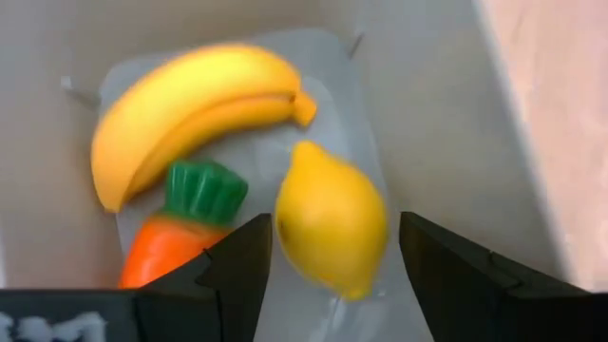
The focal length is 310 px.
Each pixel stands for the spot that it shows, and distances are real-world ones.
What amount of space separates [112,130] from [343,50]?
0.111 metres

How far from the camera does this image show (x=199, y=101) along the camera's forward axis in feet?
0.373

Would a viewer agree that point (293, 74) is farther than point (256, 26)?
No

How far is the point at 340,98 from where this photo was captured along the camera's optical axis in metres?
0.152

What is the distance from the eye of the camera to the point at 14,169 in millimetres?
93

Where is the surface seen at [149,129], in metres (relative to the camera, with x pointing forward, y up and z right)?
(0.109, 0.016, -0.056)

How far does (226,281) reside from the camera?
0.062 metres

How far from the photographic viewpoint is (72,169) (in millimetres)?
112

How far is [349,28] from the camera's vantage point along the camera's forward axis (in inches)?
6.13

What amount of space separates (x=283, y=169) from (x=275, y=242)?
0.109 feet

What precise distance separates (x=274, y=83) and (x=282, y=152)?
0.113 feet

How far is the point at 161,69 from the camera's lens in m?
0.116

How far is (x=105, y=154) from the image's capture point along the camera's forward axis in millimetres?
108

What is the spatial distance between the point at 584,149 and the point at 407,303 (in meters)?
0.131

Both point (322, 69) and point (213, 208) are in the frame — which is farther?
point (322, 69)

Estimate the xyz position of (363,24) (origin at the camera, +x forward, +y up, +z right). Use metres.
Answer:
(0.152, 0.074, 0.029)

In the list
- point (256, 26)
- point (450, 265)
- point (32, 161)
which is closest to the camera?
point (450, 265)

